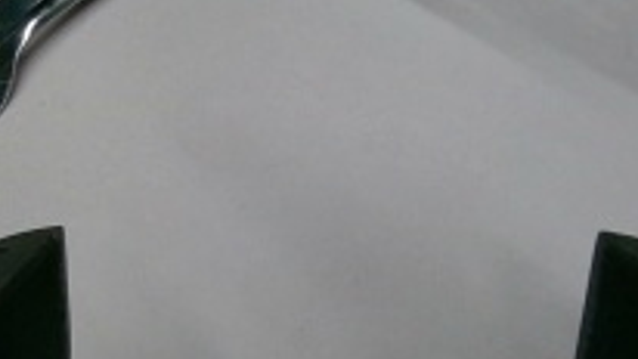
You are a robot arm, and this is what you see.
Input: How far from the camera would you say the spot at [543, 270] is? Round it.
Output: 6 in
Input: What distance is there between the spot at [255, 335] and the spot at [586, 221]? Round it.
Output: 3 in
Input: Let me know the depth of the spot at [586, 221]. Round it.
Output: 6 in
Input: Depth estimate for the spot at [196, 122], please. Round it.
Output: 7 in
